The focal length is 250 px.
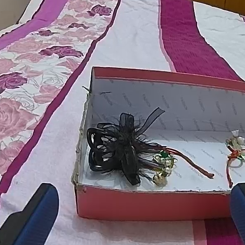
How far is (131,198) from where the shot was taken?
198 mm

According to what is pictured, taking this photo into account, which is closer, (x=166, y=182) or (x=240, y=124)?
(x=166, y=182)

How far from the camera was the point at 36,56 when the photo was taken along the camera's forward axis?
57.1cm

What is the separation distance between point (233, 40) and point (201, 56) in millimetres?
364

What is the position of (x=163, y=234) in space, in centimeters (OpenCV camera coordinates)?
(3.5, 10.0, 20.9)

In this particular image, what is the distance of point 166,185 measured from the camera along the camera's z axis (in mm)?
258

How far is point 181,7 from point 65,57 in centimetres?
83.0

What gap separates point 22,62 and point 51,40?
0.20 metres

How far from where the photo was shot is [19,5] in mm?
2344

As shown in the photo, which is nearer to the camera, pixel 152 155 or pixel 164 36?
pixel 152 155

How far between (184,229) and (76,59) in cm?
45.8

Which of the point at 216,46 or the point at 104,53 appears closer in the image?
the point at 104,53

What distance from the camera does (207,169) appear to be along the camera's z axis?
0.928ft

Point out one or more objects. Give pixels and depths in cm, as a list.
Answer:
- open red cardboard box (146,210): 20.8 cm
- black ribbon hair clip (119,148): 25.5 cm

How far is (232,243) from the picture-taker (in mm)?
197

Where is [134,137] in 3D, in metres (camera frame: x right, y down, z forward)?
(0.012, 0.015, 0.268)

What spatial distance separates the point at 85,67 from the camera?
52.9 cm

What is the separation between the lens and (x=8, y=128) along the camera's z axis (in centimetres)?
32.5
